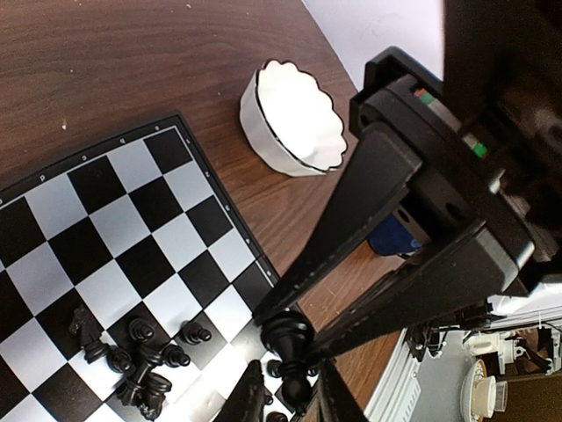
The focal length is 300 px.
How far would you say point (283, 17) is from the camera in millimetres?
425

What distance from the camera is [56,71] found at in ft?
0.535

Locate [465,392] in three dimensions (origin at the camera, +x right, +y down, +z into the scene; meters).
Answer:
(0.437, 0.426, 0.557)

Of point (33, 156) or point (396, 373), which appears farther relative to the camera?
point (396, 373)

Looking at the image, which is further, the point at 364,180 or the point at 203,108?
the point at 203,108

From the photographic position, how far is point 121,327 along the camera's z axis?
15.3cm

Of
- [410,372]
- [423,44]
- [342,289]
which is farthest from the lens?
[423,44]

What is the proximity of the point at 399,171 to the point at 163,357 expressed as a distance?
0.523 feet

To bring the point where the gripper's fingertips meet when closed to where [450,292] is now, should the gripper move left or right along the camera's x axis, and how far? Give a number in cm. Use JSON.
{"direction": "right", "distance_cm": 4.5}

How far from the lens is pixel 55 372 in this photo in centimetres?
11.6

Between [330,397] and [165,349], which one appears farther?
[165,349]

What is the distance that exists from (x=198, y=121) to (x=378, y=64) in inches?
8.05

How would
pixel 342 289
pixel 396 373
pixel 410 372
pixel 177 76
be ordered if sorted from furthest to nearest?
pixel 410 372, pixel 396 373, pixel 342 289, pixel 177 76

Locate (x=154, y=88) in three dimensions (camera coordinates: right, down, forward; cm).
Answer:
(-11.9, -11.7, 22.8)

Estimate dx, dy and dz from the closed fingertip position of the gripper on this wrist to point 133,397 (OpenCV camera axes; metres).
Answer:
(-0.092, 0.051, 0.042)

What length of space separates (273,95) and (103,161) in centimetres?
21.5

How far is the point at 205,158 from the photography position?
23.0cm

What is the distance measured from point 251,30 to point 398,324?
0.408 metres

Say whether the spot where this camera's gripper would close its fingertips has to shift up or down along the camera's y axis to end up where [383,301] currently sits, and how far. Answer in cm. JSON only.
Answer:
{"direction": "up", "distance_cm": 2.8}

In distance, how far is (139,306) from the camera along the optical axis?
6.49 inches

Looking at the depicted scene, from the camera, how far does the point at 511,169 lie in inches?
2.77

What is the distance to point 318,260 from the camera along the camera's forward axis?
9.1 centimetres

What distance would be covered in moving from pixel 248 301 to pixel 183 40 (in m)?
0.270

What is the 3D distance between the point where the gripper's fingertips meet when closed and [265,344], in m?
0.014

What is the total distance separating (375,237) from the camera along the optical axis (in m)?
0.397

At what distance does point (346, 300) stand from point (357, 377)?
0.099 m

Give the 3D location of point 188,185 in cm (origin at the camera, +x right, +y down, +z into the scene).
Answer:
(-7.6, -2.6, 21.4)
